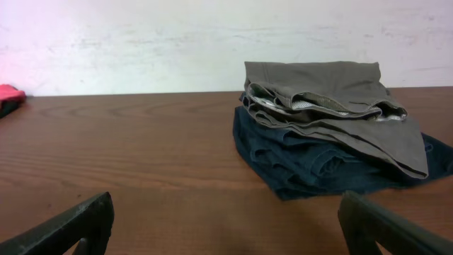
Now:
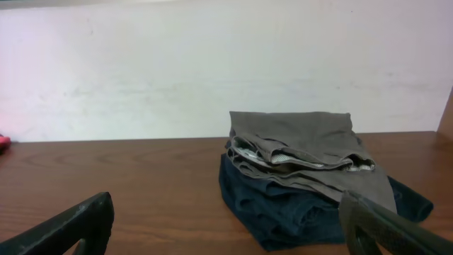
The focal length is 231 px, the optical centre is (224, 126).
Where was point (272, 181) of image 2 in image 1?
[291, 131]
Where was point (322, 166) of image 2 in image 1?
[347, 115]
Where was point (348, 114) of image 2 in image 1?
[377, 63]
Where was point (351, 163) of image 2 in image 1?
[379, 112]
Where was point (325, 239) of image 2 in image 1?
[343, 191]
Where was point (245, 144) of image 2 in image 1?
[262, 93]
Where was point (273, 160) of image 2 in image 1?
[293, 106]
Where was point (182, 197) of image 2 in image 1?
[195, 148]
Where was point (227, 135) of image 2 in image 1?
[241, 88]
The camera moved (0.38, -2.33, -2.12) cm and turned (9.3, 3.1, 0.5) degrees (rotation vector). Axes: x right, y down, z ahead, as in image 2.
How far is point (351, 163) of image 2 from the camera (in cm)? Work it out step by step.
Same point in image 1: (379, 112)
Lens distortion: small
Corrected for the turn = (379, 112) rotated by (-9.3, -3.1, -0.5) degrees = (362, 148)
Disparity in y = 148 - 163 = -15 px
Pixels from centre = 148 - 126 = 22 px
Depth = (focal length · move down - pixels from centre · move ahead) / disparity = (231 · (-2.33) - 22 · (-2.12)) / (-15) = (-538.23 - (-46.64)) / (-15) = -491.59 / (-15) = 32.8 cm
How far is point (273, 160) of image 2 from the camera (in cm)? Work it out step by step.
Same point in image 1: (293, 106)
Lens distortion: small
Corrected for the turn = (293, 106) rotated by (-9.3, -3.1, -0.5) degrees = (279, 143)
Disparity in y = 143 - 160 = -17 px
Pixels from centre = 143 - 126 = 17 px
Depth = (focal length · move down - pixels from centre · move ahead) / disparity = (231 · (-2.33) - 17 · (-2.12)) / (-17) = (-538.23 - (-36.04)) / (-17) = -502.19 / (-17) = 29.5 cm
